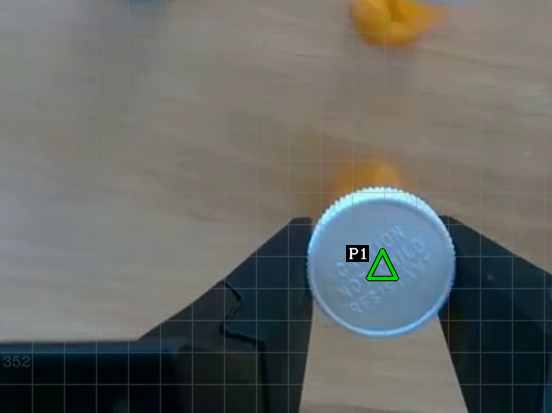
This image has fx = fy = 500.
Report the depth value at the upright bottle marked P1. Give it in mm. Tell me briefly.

89 millimetres.

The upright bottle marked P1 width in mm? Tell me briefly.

Approximately 27 millimetres.

